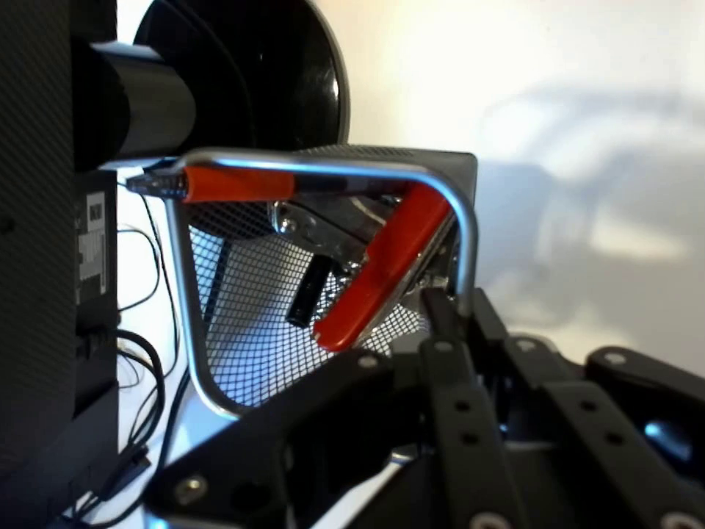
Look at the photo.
Input: From where this photo was taken, how far away is the point at (95,39)? Reply in plain English.
Output: I'd estimate 294 millimeters.
Input: Is the point at (640,77) less than 100 millimeters out from the lens?
Output: no
Input: Estimate the distance that separates the point at (70,132) and the point at (531,203). Reply in plain English.
Output: I'd say 288 millimeters.
Input: How far away from the viewer does the point at (612,153) sit? Reply in plain English.
Output: Around 353 millimeters.
Input: the depth at the point at (450,24)? Reply in plain English.
Output: Roughly 365 millimeters from the viewpoint.
Input: Tell me the distance from the camera to the point at (531,203). Reply in plain English.
Output: I'd say 378 millimeters.
Input: Give me the range from the camera to the point at (174,313). Reply in plain English.
Output: Somewhere near 503 millimeters.
Input: At what distance from the camera does the point at (70,132) appear? Reply in plain English.
Output: I'd say 267 millimeters.
